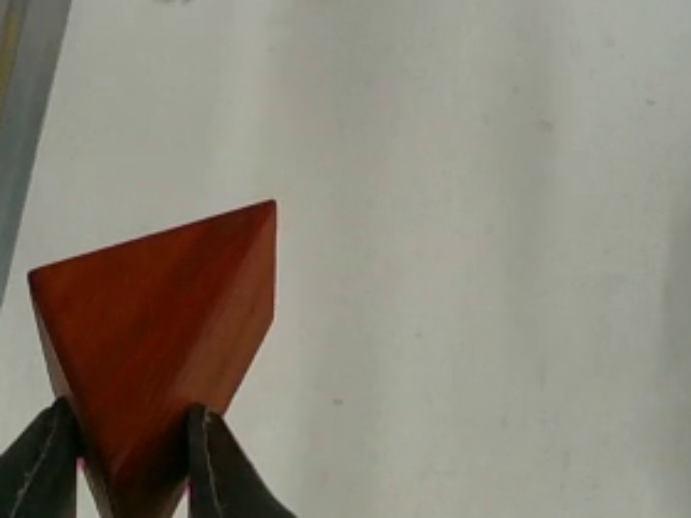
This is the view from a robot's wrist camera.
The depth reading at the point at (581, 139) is 16.5 inches.
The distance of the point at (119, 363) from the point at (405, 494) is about 9.7 inches.
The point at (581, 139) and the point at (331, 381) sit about 5.7 inches from each other.
